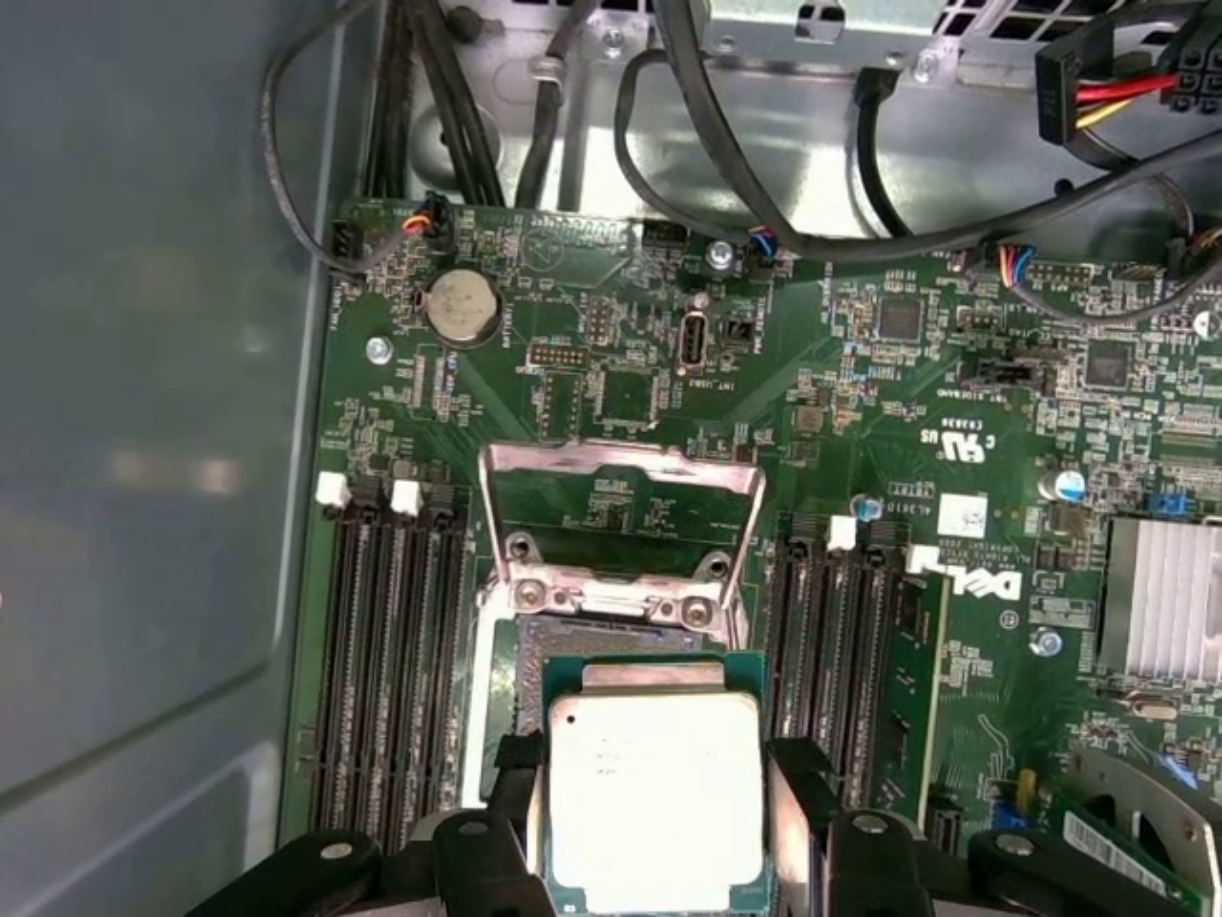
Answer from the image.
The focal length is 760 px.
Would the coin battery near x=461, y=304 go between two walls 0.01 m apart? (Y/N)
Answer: N
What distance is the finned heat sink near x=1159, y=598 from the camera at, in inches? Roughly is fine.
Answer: 8 in
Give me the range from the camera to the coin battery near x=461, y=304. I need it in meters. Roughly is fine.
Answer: 0.21 m
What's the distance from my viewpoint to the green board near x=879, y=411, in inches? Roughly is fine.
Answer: 8 in
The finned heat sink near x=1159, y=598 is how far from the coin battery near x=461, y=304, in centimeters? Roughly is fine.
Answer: 21 cm
